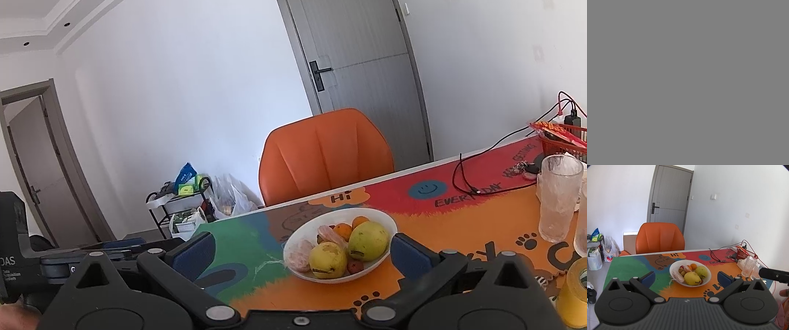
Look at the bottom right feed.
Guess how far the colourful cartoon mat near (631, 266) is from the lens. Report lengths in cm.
about 44.0 cm
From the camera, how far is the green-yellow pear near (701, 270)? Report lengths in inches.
about 16.4 in
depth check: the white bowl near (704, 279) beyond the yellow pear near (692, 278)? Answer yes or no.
yes
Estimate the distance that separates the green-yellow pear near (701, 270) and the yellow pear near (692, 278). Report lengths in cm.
about 7.1 cm
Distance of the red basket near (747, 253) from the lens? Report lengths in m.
about 0.697 m
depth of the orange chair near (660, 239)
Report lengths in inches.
about 34.9 in
